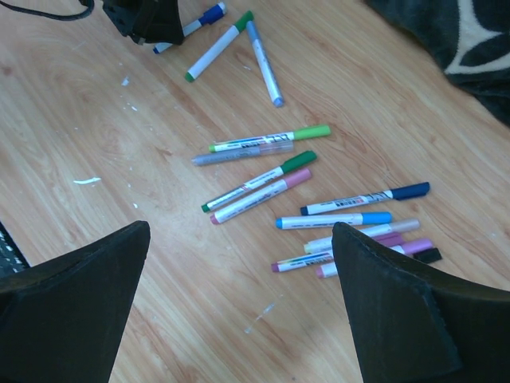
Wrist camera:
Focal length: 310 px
I want to know the distance between the gripper fingertips and the lilac cap seen at (295, 179). Give it in centimetres. Just the number.
20.6
What is the lateral distance, with direction, from the gripper tips to the pen seen at (417, 191)? Give it in centimetres. Just the number. Positive means left.
-18.3
do i go right to grab the blue cap seen at (383, 217)? Answer yes or no.
yes
In this picture, the green cap seen at (307, 155) is left of the gripper or right?
right
how far do the fingers have to go forward to get to the green cap seen at (307, 155)
Give it in centimetres. Just the number.
17.4
